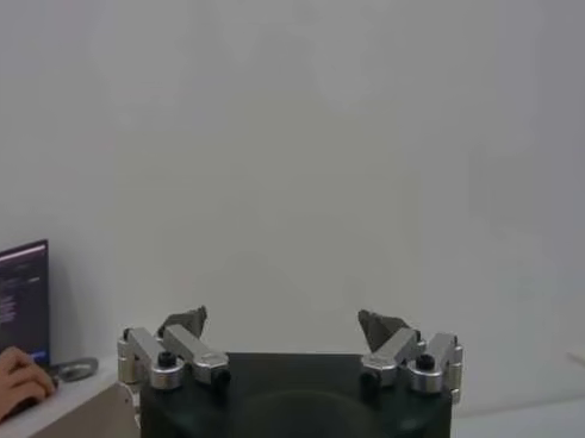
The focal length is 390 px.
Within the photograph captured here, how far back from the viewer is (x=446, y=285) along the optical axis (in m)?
0.639

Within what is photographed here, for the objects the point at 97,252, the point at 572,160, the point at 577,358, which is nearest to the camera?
the point at 577,358

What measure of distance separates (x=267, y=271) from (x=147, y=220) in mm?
245

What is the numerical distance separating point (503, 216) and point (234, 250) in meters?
0.440

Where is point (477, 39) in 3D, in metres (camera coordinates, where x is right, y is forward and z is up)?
(0.293, 0.638, 0.285)

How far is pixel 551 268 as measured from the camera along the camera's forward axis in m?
0.616

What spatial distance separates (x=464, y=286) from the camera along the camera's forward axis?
635mm

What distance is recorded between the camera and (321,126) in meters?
0.671

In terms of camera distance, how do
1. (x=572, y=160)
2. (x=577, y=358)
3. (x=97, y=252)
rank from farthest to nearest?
(x=97, y=252), (x=572, y=160), (x=577, y=358)

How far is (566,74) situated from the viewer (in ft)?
2.019

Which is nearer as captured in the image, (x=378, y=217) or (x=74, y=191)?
(x=378, y=217)

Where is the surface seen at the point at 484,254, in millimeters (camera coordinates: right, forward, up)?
(301, 631, -55)

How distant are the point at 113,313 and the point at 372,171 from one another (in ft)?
1.770

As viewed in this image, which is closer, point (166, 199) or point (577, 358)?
point (577, 358)

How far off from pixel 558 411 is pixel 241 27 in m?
0.789

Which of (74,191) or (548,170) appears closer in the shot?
(548,170)

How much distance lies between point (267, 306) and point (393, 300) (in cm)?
21.2

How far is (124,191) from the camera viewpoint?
720 millimetres

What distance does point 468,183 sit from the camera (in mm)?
637

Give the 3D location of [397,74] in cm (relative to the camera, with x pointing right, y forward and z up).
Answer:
(17.2, 65.5, 23.8)

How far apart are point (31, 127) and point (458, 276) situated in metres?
0.842

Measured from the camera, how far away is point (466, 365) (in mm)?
634

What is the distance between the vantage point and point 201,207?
699 mm
